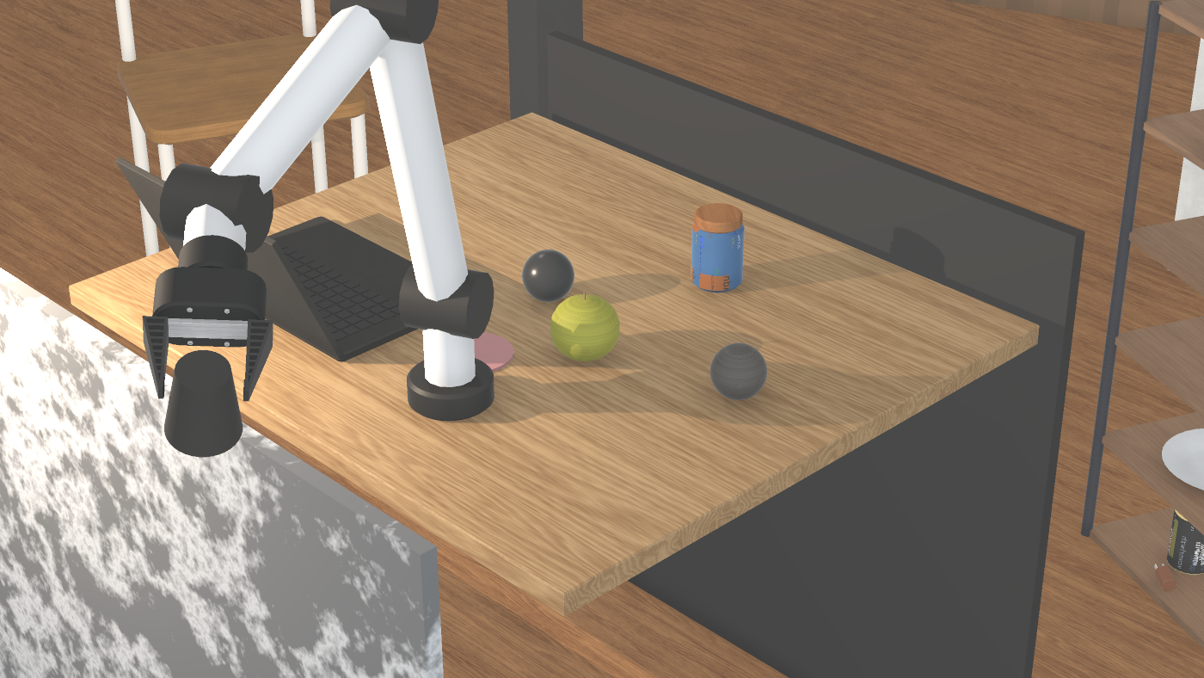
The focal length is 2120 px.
### How far is the cup seen at (x=203, y=406) from me, looking through this camera? (Unit: cm) No need to be exact. Spell it out.
one hundred eighty-eight centimetres

### For the surface at (x=1174, y=142) and the ball seen at (x=738, y=371), which is farther from the camera?
the surface at (x=1174, y=142)

### Is the surface at (x=235, y=152) further away from the camera than the jar seen at (x=717, y=248)? Reply YES or NO.
NO

### depth of the surface at (x=960, y=395)
(Unit: cm) No need to be exact. Spell it out.
two hundred eighty-three centimetres

